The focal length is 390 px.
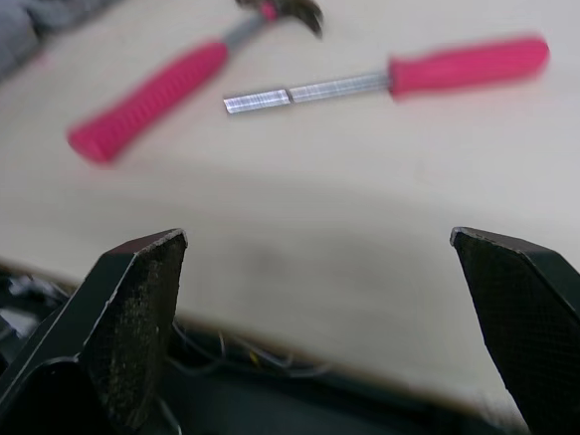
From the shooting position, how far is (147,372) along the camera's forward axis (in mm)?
71

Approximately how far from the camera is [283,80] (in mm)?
224

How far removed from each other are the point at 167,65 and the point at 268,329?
6.94 inches

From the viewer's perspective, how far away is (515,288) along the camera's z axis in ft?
0.245

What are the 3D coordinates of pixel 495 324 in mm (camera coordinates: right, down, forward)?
(43, 22, 82)

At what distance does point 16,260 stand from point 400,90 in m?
0.200

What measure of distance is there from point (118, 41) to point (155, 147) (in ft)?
0.347

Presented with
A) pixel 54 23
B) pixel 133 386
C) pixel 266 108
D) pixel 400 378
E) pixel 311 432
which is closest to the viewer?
pixel 133 386

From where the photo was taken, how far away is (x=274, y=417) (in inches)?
30.97

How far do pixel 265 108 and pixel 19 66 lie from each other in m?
0.153

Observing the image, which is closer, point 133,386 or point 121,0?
point 133,386

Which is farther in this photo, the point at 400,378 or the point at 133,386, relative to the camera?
the point at 400,378

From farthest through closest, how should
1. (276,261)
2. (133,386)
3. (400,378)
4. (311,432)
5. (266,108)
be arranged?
1. (311,432)
2. (266,108)
3. (276,261)
4. (400,378)
5. (133,386)

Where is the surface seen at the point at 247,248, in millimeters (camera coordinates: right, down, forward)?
(-17, 12, 156)

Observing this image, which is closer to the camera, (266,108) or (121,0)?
(266,108)

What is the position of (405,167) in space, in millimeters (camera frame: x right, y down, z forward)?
(53, -23, 180)

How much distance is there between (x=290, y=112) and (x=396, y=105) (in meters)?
0.057

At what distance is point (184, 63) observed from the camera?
0.218m

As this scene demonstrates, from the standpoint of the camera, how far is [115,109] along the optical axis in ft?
0.637

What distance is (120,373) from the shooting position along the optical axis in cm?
6.2

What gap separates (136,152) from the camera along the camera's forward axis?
0.624 ft

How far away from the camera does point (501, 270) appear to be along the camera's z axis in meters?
0.080

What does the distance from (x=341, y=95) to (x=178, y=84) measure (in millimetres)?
90
